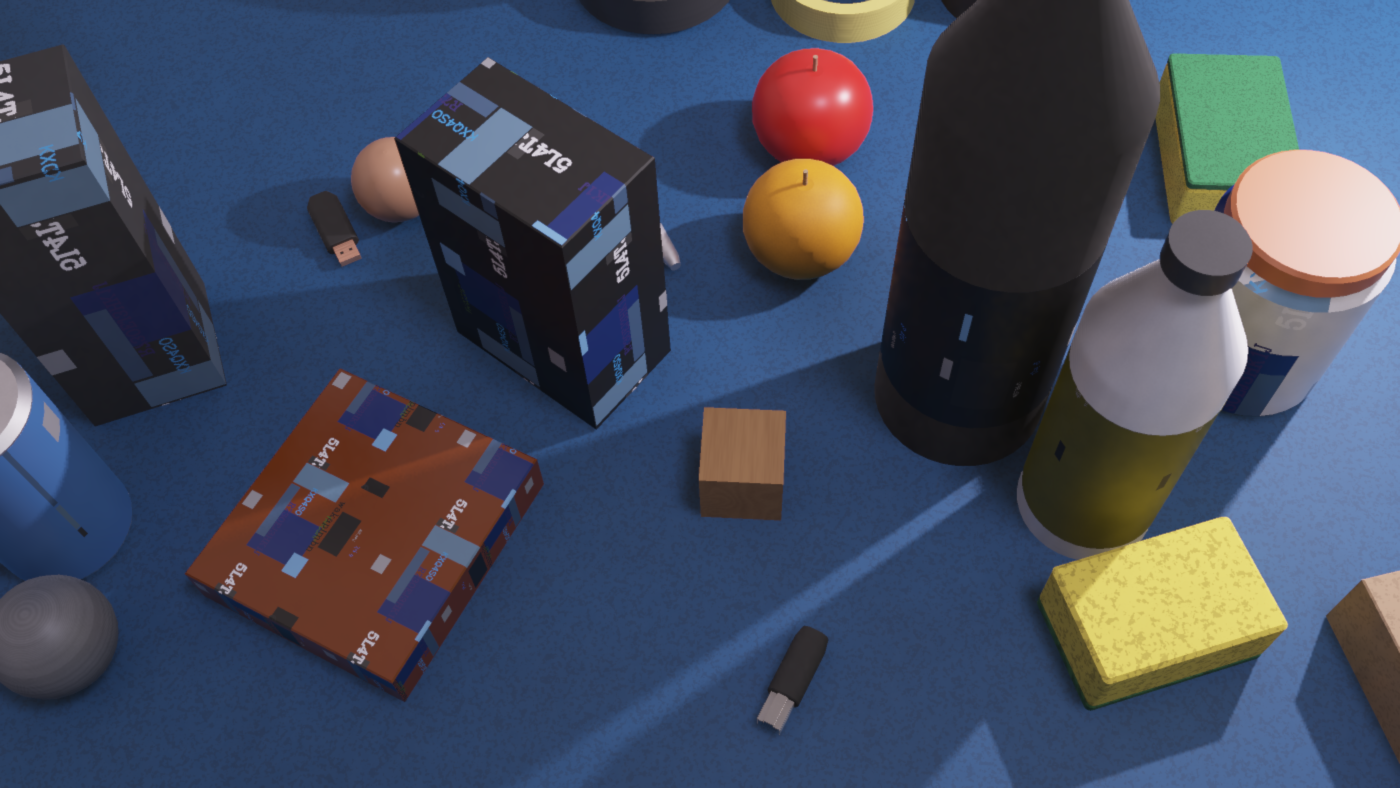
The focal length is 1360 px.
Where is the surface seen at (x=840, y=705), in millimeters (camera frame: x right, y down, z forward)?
(65, 145, 633)

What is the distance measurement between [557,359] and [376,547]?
125mm

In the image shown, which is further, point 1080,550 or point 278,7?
point 278,7

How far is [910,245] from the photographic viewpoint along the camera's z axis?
0.584m

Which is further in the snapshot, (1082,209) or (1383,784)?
(1383,784)

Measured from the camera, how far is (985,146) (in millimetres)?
498

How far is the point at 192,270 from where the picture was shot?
74.1cm

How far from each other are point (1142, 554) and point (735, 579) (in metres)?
0.191

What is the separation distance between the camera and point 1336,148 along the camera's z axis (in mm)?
794

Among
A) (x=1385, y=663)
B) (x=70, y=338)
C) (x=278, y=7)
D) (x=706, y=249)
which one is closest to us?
(x=1385, y=663)

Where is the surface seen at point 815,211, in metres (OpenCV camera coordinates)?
(0.060, -0.095, 0.709)

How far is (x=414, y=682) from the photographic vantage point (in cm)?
64.0

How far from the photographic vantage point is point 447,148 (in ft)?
1.979

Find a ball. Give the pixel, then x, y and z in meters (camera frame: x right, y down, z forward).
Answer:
[383,182], at (-0.173, -0.116, 0.746)

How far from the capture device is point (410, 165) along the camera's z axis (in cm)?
61.8

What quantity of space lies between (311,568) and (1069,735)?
0.361 m

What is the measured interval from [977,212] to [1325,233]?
196 mm

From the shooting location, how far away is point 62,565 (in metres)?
0.655
